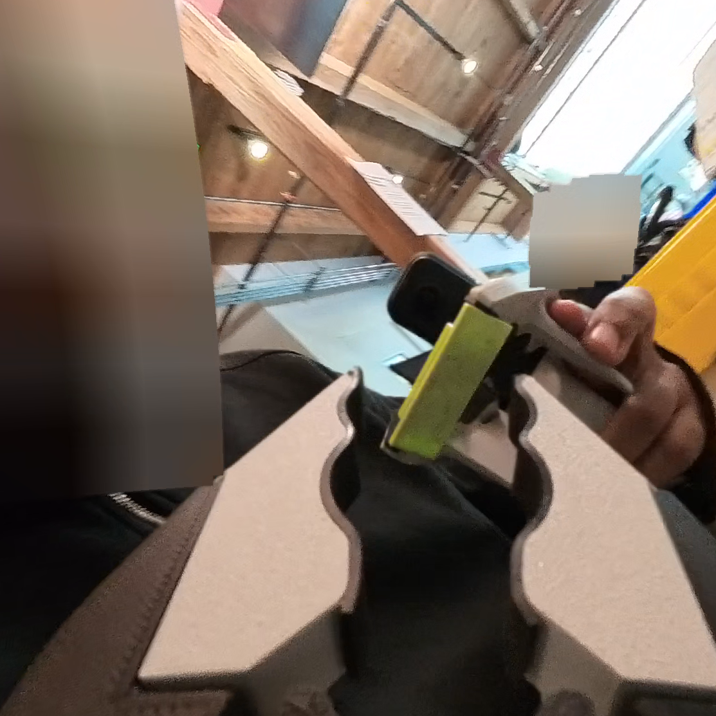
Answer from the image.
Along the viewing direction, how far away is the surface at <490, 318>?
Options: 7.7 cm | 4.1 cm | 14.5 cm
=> 14.5 cm
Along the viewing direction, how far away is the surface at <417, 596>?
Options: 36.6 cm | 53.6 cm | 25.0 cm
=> 25.0 cm
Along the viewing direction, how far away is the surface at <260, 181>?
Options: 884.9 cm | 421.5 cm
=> 421.5 cm
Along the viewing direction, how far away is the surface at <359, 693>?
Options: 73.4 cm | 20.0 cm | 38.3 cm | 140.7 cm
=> 20.0 cm
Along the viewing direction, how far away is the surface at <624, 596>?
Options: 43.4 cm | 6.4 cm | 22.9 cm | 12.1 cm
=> 6.4 cm
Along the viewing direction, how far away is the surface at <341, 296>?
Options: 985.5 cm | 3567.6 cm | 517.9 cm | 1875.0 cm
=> 517.9 cm
